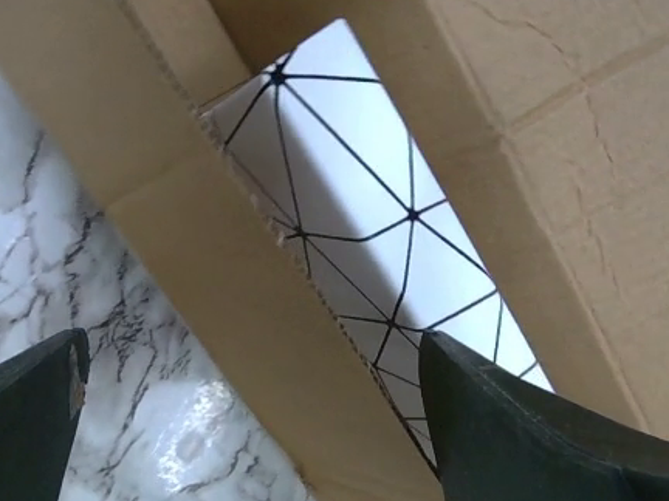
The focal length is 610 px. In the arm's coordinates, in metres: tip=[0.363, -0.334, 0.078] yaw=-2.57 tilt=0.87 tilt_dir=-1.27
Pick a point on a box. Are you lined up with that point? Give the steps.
Box: at (562, 40)
Spot straight below the gripper: (206, 317)
Gap right in the picture ≈ 0.072 m
Gap up in the picture ≈ 0.074 m
Picture right, in the arm's axes = (cos(yaw), sin(yaw)) = (cos(-2.57), sin(-2.57)) = (-0.841, -0.541)
Picture up, in the arm's axes = (-sin(yaw), cos(yaw)) = (0.541, -0.841)
Move = gap right × picture right + gap up × picture up = 0.072 × (-0.841, -0.541) + 0.074 × (0.541, -0.841) = (-0.021, -0.101) m
Target = tip + move = (0.363, -0.334) + (-0.021, -0.101) = (0.342, -0.435) m
Distance to move = √((-0.021)² + (-0.101)²) = 0.103 m
Lined up (within 0.02 m)? 0.103 ≥ 0.02, so no
